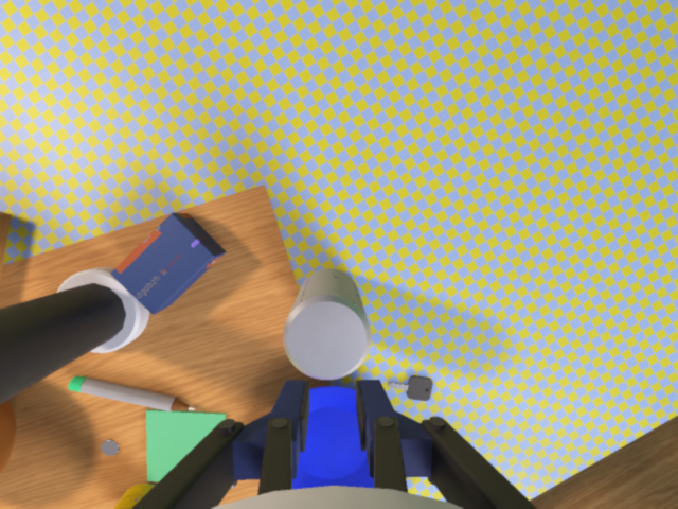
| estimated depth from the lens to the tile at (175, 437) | 0.370 m |
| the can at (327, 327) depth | 0.233 m |
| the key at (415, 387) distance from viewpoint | 0.367 m |
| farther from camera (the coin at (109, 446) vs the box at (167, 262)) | the coin |
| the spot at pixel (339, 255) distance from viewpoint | 0.350 m |
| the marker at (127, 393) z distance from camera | 0.351 m |
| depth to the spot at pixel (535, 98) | 0.332 m |
